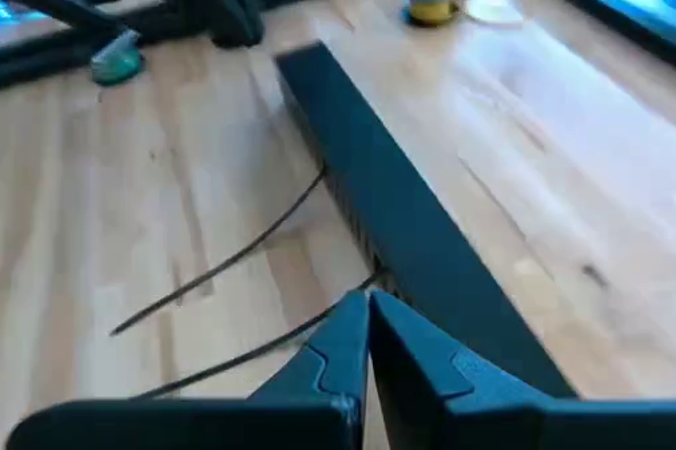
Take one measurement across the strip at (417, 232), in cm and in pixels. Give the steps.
True size ≈ 5.3 cm
Opposite edges: (379, 260), (447, 212)
Apparent size = sqrt((447 - 379)^2 + (260 - 212)^2) = 83 px
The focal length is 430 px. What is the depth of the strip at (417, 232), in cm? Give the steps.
Distance from the camera = focal length * true size / apparent size = 430 * 5.3 / 83 = 27.5 cm
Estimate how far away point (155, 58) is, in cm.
51.9
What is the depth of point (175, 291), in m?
0.313
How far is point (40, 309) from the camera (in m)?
0.319
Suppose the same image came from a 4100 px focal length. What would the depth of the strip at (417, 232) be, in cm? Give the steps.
Distance from the camera = focal length * true size / apparent size = 4100 * 5.3 / 83 = 261.8 cm
